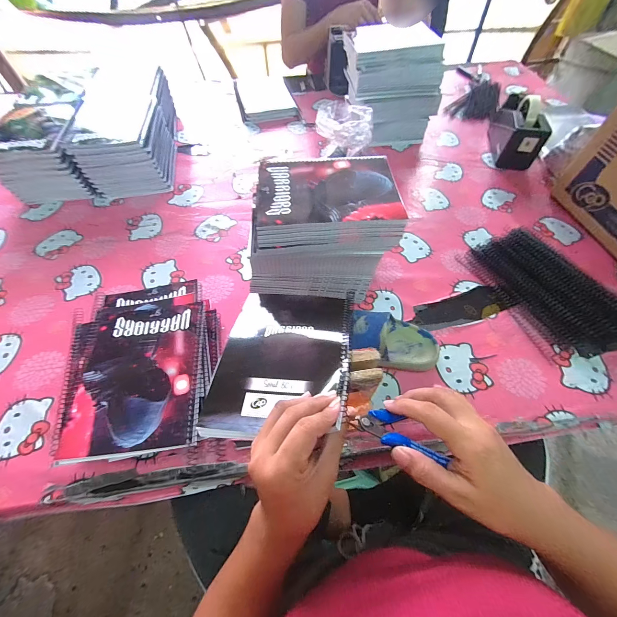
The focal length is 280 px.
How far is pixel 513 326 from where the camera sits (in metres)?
0.465

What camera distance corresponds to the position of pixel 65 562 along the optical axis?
995 mm

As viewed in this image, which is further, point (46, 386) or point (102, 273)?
point (102, 273)

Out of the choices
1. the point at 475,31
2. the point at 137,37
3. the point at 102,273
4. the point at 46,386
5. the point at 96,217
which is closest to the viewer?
the point at 46,386

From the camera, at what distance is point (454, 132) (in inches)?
31.99

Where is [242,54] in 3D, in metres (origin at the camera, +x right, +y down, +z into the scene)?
(-0.329, -1.259, 1.395)

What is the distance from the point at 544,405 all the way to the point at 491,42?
2057 mm

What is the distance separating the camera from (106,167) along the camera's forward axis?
0.616 meters

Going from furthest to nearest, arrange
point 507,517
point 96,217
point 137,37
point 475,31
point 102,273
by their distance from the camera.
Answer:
point 475,31, point 137,37, point 96,217, point 102,273, point 507,517

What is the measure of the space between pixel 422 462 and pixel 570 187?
0.701 metres

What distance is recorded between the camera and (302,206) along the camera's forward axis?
38.4cm

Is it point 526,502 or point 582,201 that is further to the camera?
point 582,201

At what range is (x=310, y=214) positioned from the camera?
374mm

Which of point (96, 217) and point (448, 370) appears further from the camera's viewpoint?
point (96, 217)

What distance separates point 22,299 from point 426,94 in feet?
3.190

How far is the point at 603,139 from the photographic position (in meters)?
0.525

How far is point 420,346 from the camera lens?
1.431 ft

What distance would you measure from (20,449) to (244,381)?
34.4 cm

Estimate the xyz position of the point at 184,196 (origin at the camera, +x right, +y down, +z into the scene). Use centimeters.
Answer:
(-29.2, -26.3, 66.1)

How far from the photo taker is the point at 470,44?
1513mm

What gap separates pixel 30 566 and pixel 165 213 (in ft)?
4.373

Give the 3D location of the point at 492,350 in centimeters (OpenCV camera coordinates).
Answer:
(29.0, 6.7, 44.5)

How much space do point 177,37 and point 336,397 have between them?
182.0cm
